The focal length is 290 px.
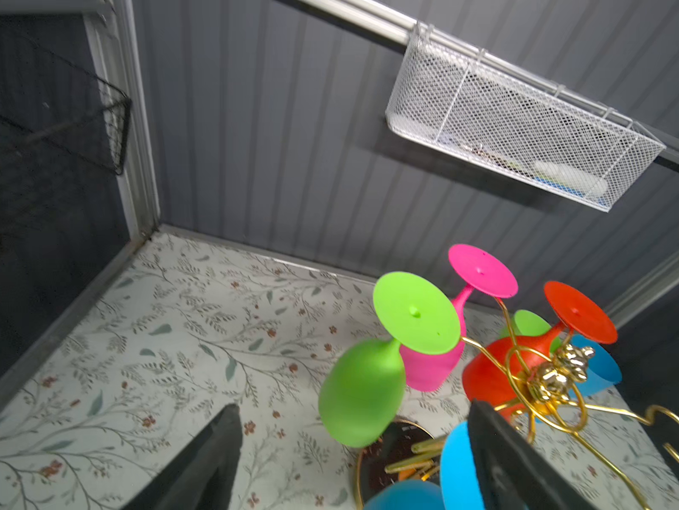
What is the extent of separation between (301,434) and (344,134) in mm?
473

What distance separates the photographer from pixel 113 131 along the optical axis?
1.703 feet

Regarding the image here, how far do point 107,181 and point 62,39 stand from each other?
0.208m

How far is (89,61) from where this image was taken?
442 mm

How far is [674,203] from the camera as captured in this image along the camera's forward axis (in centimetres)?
55.7

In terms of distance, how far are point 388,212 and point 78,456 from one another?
58.3 cm

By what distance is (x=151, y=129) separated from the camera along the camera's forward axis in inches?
21.70

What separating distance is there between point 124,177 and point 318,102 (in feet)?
1.299

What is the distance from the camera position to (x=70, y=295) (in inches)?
20.10

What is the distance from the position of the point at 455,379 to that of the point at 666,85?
23.31 inches

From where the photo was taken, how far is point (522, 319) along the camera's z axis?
50.4 cm

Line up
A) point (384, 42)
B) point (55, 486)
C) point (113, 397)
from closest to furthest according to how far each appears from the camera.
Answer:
point (55, 486) < point (113, 397) < point (384, 42)

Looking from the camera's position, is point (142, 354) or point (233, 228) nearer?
point (142, 354)

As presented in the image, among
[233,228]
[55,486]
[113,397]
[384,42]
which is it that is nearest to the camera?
[55,486]

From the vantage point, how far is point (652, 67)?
0.427m

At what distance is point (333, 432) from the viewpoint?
29.4 centimetres

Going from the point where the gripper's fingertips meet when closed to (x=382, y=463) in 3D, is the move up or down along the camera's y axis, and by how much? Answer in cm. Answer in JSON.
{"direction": "down", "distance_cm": 22.7}

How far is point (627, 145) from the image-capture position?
1.253 feet

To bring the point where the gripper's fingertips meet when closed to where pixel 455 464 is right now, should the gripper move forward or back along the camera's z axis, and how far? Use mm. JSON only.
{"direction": "forward", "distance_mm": 57}

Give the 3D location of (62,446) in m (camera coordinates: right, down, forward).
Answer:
(-0.325, 0.210, 0.355)

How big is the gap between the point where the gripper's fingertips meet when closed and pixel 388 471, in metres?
0.314

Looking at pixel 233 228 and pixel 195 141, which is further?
pixel 233 228

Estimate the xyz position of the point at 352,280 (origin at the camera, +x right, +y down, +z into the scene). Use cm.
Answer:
(3.2, 5.7, 68.0)

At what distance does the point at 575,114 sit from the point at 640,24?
19.6 cm

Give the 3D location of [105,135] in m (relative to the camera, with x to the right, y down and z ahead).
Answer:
(-0.394, -0.189, 0.507)

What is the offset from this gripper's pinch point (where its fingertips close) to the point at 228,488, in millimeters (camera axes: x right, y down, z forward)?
(-37, 13, -8)

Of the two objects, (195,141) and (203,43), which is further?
(195,141)
